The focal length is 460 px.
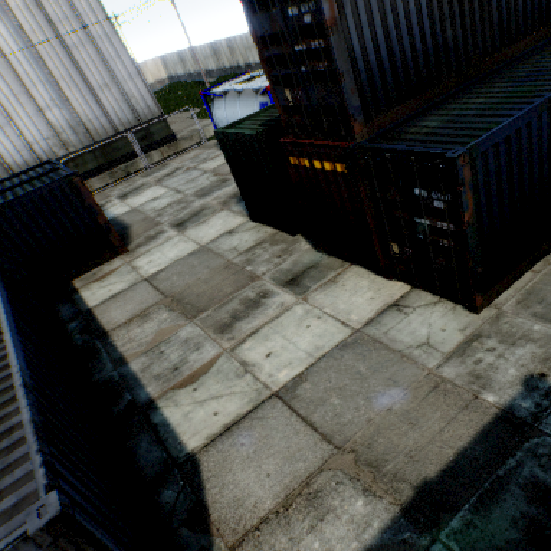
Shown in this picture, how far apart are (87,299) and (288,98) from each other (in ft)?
29.3

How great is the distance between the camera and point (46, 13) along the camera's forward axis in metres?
27.3

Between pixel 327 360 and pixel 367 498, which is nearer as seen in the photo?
pixel 367 498

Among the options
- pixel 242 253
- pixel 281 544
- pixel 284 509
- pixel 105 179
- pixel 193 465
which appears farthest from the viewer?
pixel 105 179

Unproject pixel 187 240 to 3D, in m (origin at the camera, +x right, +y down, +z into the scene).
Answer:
(-2.84, -1.09, 16.42)

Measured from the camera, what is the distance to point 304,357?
29.1 ft

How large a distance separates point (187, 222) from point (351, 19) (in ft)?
36.5

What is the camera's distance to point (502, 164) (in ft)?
24.0

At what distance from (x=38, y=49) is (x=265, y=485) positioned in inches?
1096

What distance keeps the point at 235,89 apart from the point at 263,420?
55.9ft

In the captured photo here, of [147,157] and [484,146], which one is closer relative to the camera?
[484,146]

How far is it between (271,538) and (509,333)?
16.4 feet

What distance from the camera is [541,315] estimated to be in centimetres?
738

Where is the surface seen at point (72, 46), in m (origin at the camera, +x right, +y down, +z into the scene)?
(-10.47, -12.01, 27.84)

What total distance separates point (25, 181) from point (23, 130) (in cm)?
1111

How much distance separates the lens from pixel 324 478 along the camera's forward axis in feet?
20.9

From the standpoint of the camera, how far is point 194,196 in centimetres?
2060

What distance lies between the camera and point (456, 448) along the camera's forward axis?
5.92 metres

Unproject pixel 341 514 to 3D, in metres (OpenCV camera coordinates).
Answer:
(0.88, 3.18, 5.79)

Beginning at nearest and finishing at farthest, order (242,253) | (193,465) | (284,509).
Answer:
(284,509)
(193,465)
(242,253)

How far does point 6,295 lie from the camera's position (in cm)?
873

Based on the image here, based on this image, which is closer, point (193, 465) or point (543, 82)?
point (193, 465)

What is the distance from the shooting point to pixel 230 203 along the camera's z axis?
18223mm
